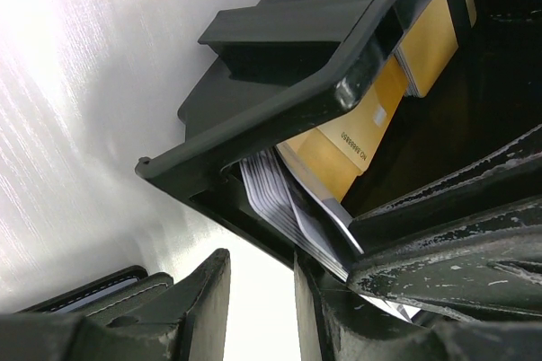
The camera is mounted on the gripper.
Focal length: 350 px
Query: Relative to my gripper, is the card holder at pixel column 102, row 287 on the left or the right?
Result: Confirmed: left.
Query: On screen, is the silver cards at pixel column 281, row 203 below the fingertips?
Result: No.
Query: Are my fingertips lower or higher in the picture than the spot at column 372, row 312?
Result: In the picture, the fingertips appear higher than the spot at column 372, row 312.
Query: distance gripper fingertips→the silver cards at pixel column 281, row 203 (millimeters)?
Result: I estimate 48 millimeters.
